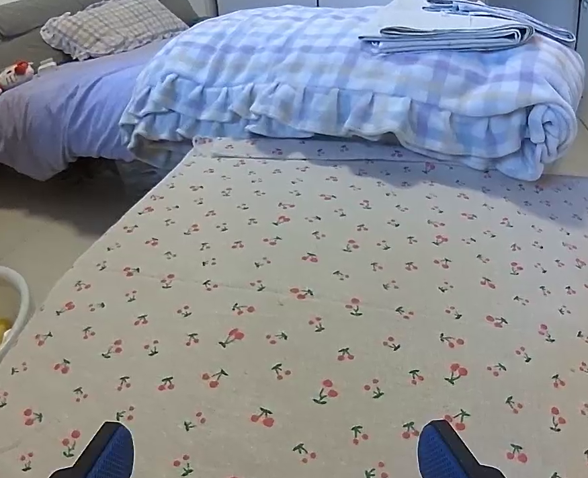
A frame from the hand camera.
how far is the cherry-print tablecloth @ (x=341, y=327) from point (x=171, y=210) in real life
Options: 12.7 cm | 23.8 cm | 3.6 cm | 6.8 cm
23.8 cm
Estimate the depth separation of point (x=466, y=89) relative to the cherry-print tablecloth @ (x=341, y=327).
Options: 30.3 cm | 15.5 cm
15.5 cm
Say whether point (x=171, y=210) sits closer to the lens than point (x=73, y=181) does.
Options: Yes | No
Yes
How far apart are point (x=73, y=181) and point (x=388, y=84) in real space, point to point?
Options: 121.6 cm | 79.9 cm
121.6 cm
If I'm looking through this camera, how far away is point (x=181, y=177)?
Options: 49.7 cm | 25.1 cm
49.7 cm
